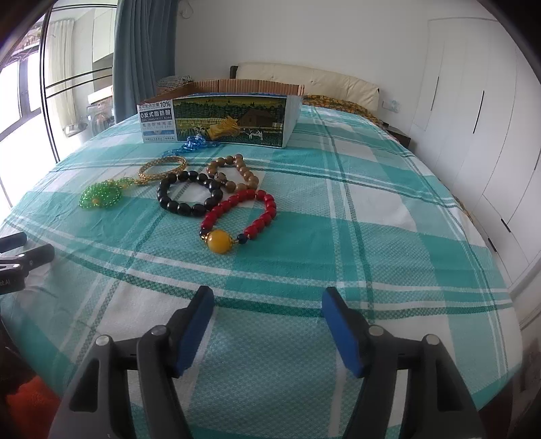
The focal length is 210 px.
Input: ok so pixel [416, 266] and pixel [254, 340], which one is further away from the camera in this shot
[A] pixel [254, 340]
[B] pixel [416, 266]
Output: B
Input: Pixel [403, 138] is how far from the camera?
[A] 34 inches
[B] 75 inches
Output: B
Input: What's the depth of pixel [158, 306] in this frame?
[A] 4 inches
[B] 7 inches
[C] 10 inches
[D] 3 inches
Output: A
